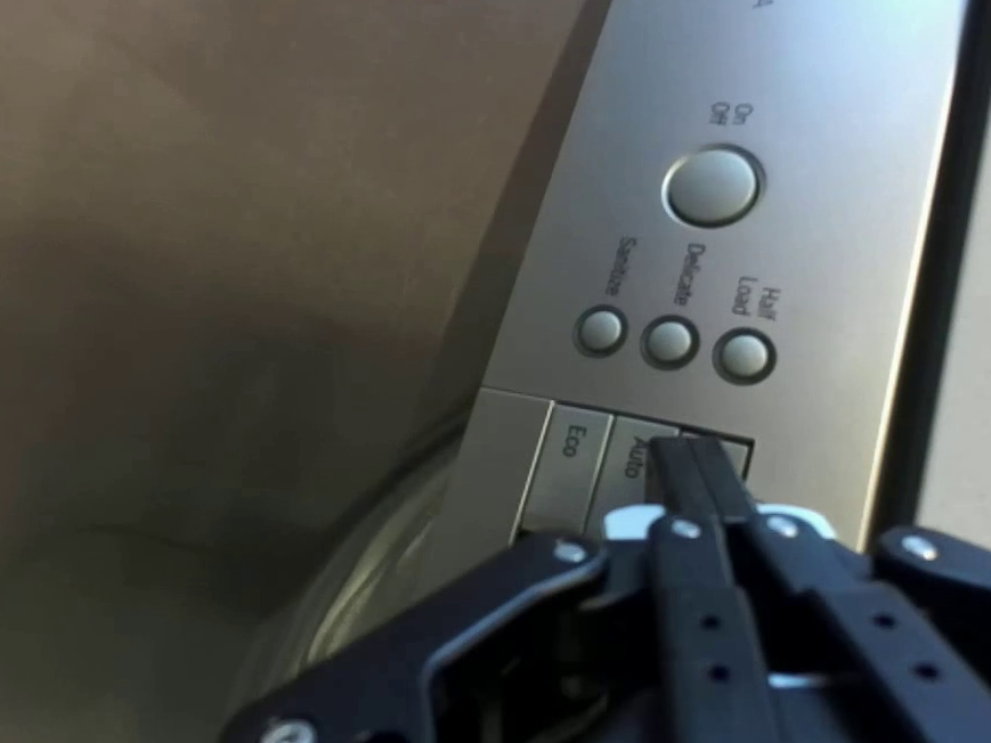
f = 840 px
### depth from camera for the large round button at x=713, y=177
About 7.9 in.

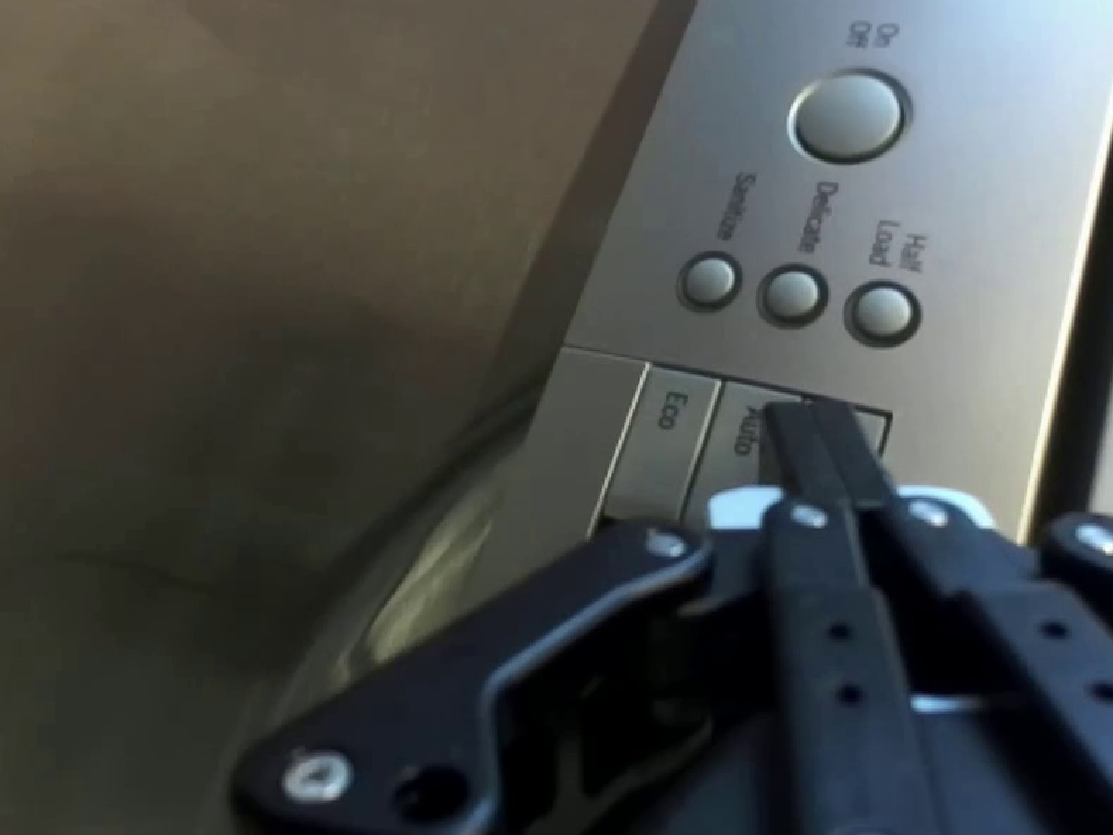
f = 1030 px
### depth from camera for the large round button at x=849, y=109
About 8.2 in.

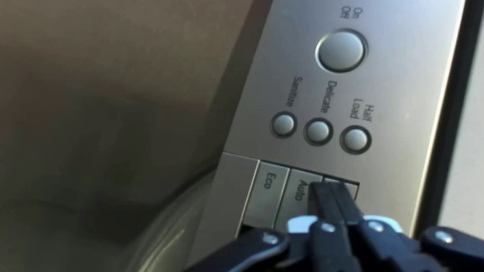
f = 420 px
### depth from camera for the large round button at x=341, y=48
About 7.7 in.

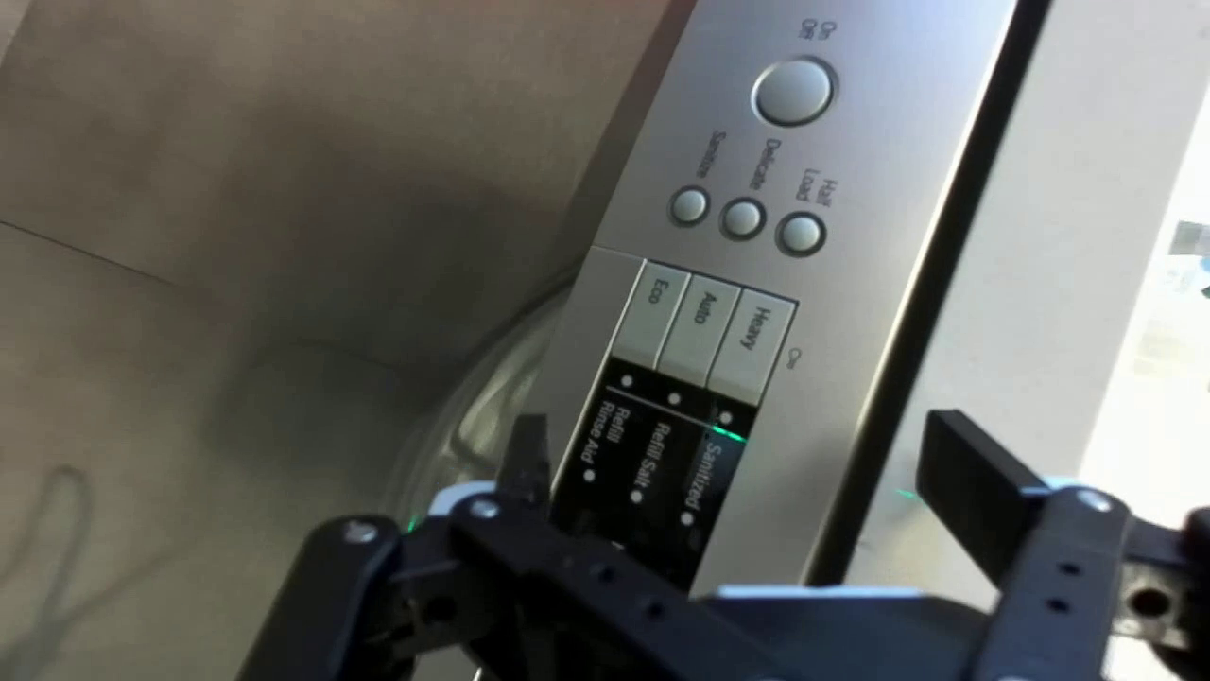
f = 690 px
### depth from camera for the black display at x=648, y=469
About 7.4 in.

